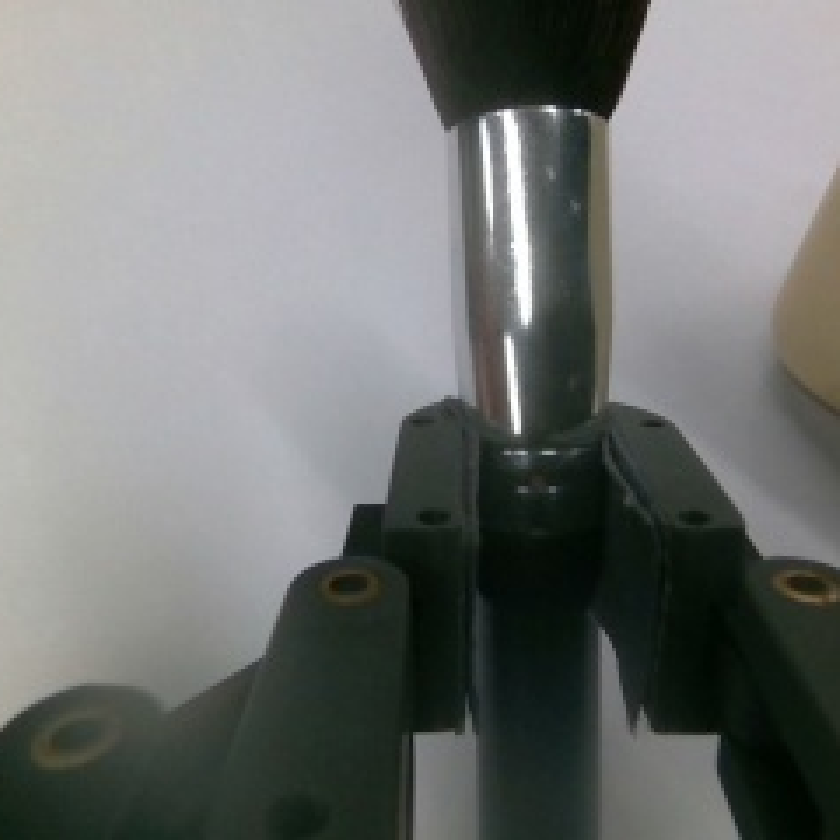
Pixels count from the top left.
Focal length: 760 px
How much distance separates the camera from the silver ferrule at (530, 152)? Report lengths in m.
0.078
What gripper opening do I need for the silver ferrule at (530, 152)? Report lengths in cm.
1.7
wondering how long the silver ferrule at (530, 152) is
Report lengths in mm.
34
